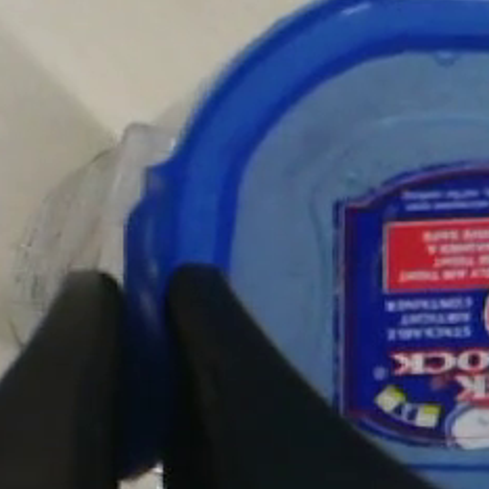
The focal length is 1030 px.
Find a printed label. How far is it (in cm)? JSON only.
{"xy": [479, 272], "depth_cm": 12.4}
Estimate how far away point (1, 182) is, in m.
0.311
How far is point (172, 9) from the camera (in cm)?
33.7
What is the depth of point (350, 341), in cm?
12.3
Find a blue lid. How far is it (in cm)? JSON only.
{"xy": [479, 182], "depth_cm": 12.3}
